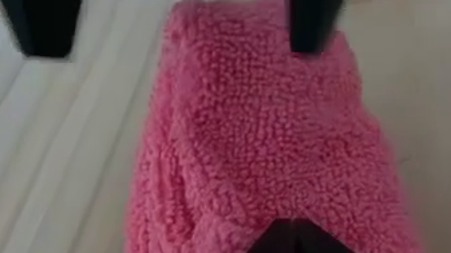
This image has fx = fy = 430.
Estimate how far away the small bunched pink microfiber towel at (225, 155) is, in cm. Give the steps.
Real size ~ 7.5 cm
Edge pixels: (136, 164), (384, 140)
Size in pixels = sqrt((384 - 136)**2 + (164 - 140)**2) = 249 px
Distance = focal length * real size / size in pixels = 430 * 7.5 / 249 = 13.0 cm
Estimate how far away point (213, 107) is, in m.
0.12
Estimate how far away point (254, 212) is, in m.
0.11
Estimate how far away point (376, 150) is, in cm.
12.6
